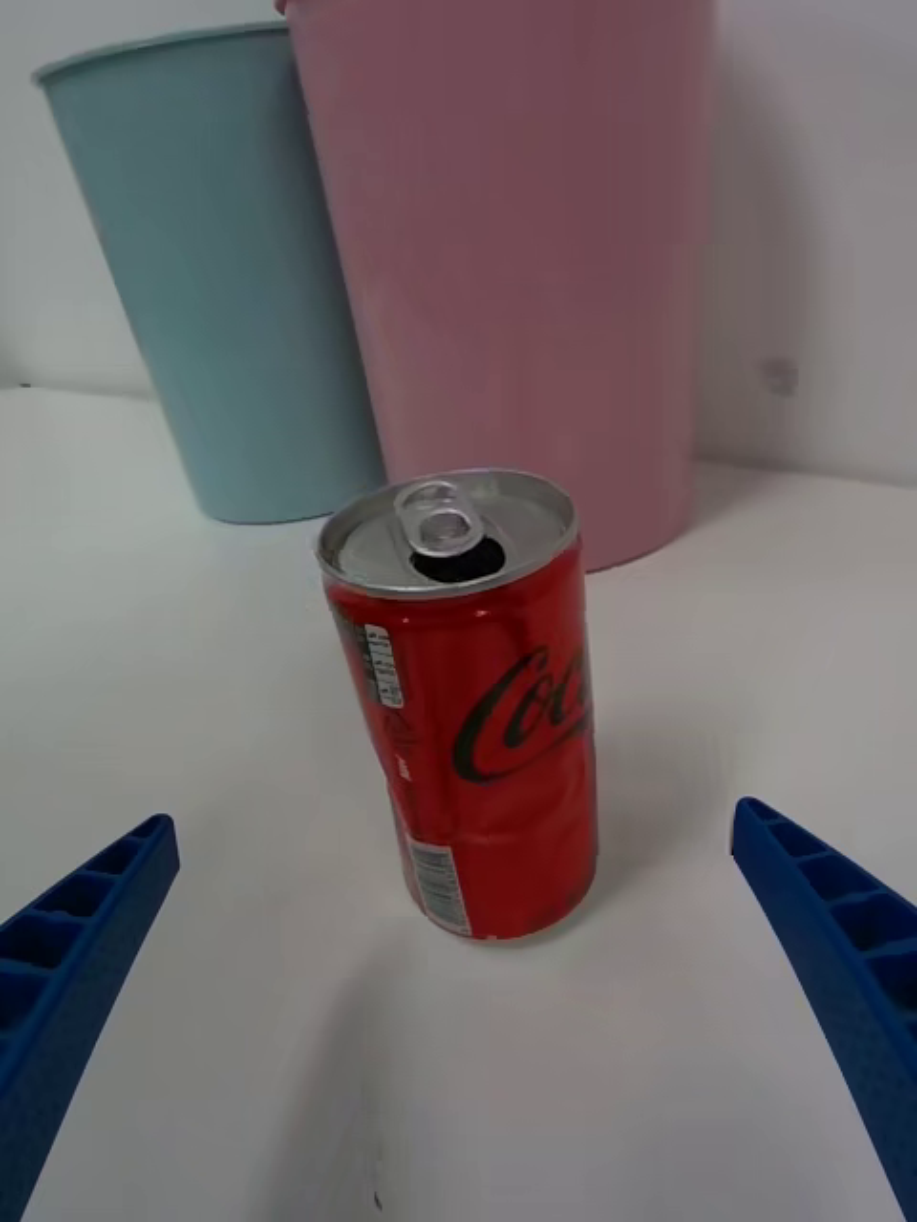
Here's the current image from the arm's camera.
The can at <470, 705> has a width of 1.9 in.
From where the picture was taken, the can at <470, 705> is about 5.6 in away.
The object referred to as the can at <470, 705> is roughly 4.4 in long.
